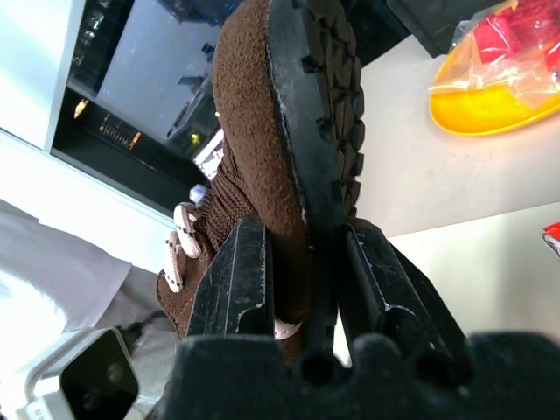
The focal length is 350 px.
deeper of the shoe at x=281, y=131 and the yellow dish at x=494, y=96 ... The yellow dish
depth of the spot at x=241, y=123 ... 8.4 centimetres
which nearer the spot at x=214, y=268 or the spot at x=444, y=216 ... The spot at x=214, y=268
distance between the shoe at x=281, y=131 and the spot at x=444, y=216 ... 30.9 centimetres
